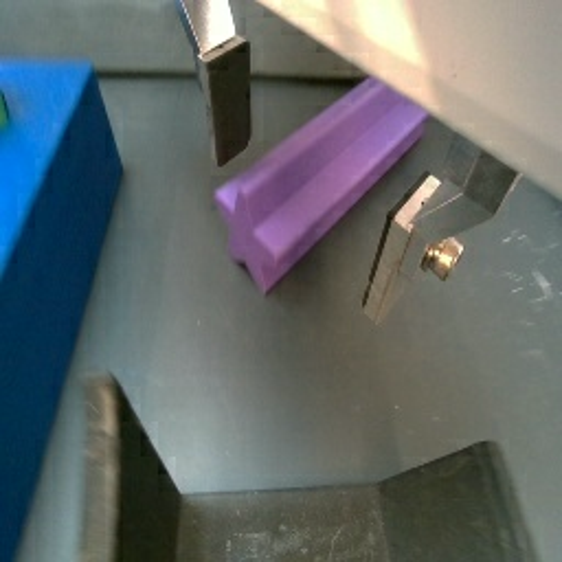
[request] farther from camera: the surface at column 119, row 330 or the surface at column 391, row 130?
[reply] The surface at column 391, row 130.
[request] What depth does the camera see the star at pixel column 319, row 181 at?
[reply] 16.9 cm.
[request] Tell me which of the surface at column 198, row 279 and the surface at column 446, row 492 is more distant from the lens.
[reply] The surface at column 198, row 279.
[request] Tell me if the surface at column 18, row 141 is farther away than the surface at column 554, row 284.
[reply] No.
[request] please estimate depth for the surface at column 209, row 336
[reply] 15.8 cm.
